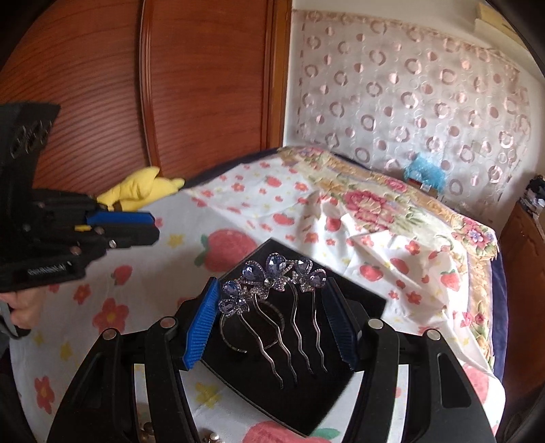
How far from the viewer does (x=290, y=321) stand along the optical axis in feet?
0.609

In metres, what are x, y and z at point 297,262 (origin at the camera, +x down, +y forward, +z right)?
(0.018, 0.117, 0.015)

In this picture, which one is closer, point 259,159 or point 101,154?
point 101,154

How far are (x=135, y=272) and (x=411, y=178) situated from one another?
1835mm

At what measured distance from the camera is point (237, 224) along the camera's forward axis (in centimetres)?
31.1

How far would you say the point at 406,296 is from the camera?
489 millimetres

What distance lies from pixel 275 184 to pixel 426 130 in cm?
144.6

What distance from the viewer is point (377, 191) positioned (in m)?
0.988

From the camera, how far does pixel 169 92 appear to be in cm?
63.0

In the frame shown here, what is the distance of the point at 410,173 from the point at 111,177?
1.999 m

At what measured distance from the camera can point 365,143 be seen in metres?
1.664

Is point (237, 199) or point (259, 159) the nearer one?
point (237, 199)

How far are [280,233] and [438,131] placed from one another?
164.6 cm

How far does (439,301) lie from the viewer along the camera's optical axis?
408mm

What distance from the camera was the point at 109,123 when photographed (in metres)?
0.528

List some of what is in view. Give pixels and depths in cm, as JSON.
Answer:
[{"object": "box", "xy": [370, 303], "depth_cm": 15.4}, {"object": "wooden wardrobe", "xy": [153, 85], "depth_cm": 55.7}, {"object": "blue jewelled hair comb", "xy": [272, 276], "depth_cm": 11.4}]

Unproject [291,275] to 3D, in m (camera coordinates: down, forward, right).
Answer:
(0.025, 0.115, 0.011)

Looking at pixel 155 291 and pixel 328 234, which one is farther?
pixel 328 234
